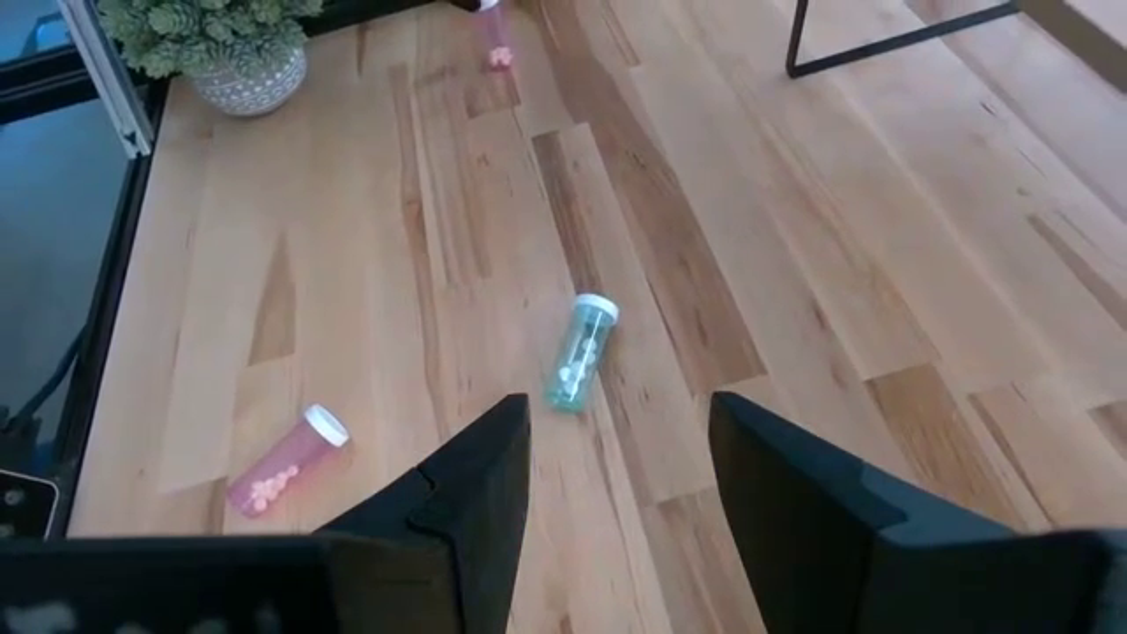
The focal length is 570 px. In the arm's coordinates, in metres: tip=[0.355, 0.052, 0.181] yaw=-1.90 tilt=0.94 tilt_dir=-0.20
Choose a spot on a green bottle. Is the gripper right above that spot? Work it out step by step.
Green bottle: at (580, 353)
Where the gripper would land: (665, 573)
Offset right in the image ≈ -0.038 m
Offset up in the image ≈ 0.112 m
Image right, in the arm's axes = (cos(yaw), sin(yaw)) = (cos(-1.90), sin(-1.90)) = (-0.323, -0.946)
Image up, in the arm's axes = (-sin(yaw), cos(yaw)) = (0.946, -0.323)
Move = offset right * image right + offset up * image up = -0.038 * (-0.323, -0.946) + 0.112 * (0.946, -0.323) = (0.118, 0.000) m
Target = tip + move = (0.355, 0.052) + (0.118, 0.000) = (0.473, 0.052) m
Length of the move = sqrt(0.118^2 + 0.000^2) = 0.118 m
Lined up (within 0.02 m)? 0.118 >= 0.02, so no
